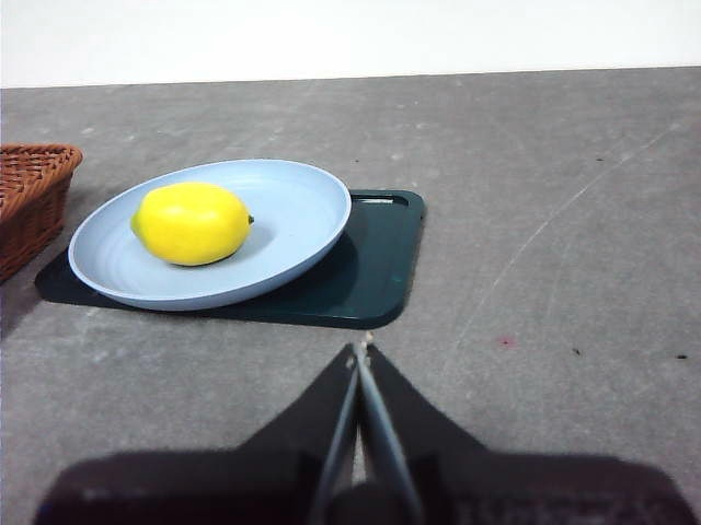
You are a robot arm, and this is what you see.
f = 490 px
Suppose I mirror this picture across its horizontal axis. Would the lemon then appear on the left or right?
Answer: Left.
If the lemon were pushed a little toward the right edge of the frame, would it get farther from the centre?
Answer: No.
